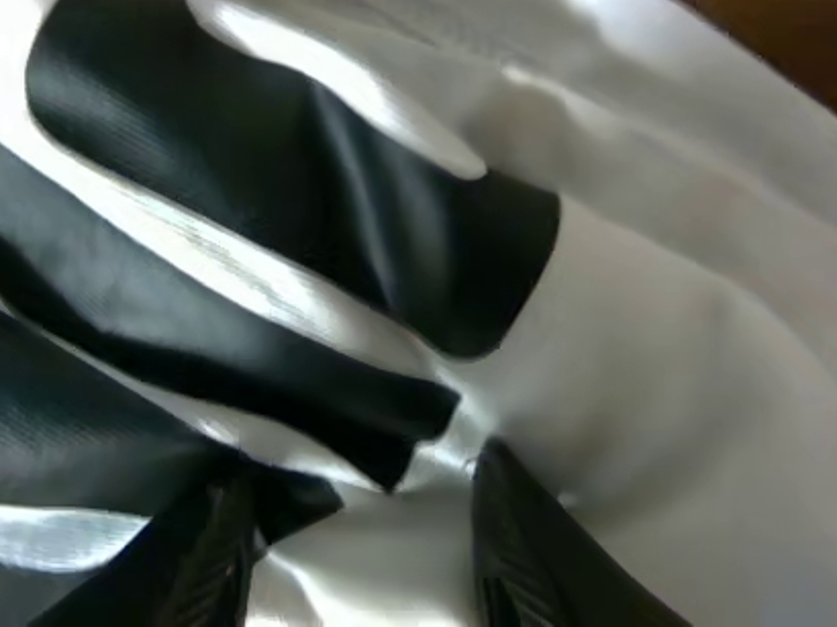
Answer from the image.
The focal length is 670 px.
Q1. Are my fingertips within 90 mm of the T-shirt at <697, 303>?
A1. Yes

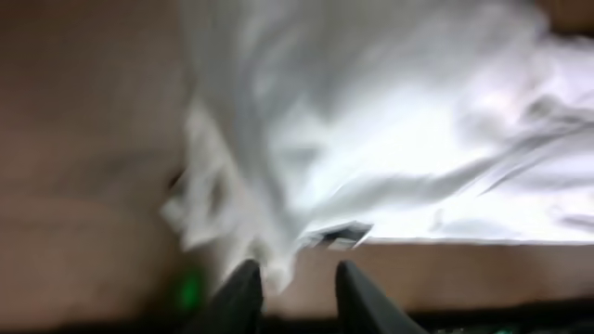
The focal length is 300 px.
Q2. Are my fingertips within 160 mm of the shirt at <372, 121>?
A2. Yes

